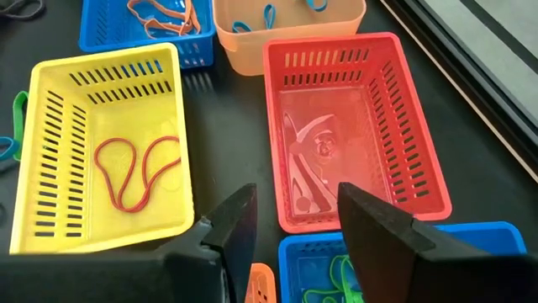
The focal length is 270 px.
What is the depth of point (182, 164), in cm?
18.7
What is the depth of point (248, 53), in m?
0.24
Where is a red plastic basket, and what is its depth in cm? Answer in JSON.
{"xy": [353, 126], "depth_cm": 25.7}
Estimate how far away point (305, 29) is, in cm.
21.8
